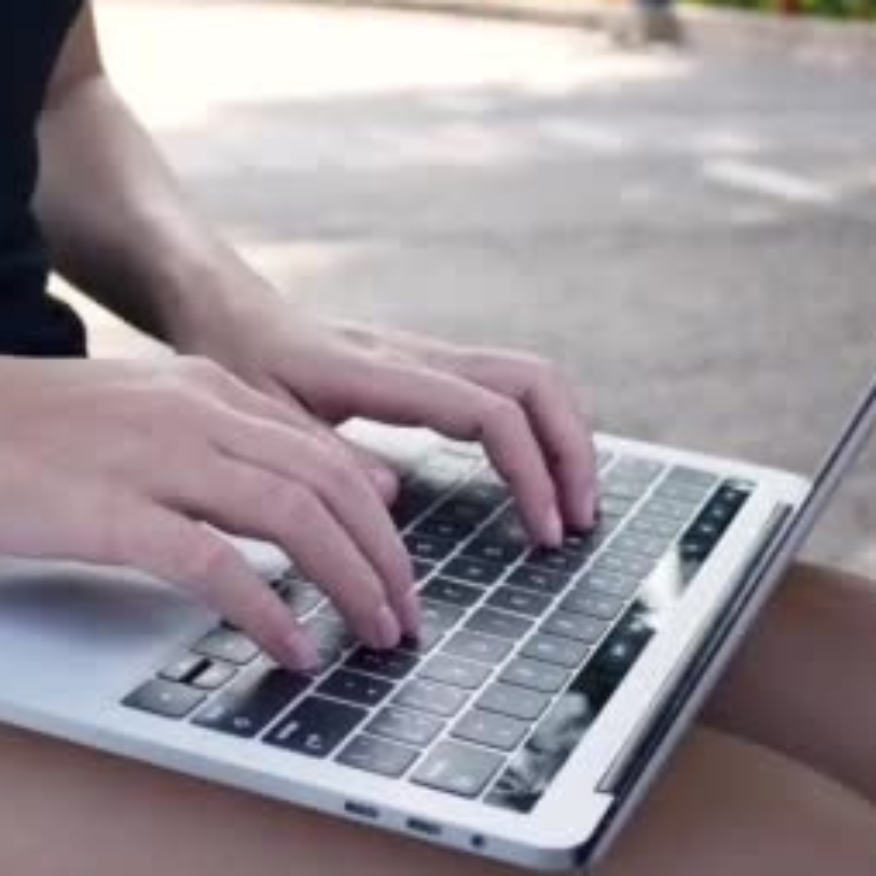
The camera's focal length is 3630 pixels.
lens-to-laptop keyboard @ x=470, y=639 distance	1195 mm
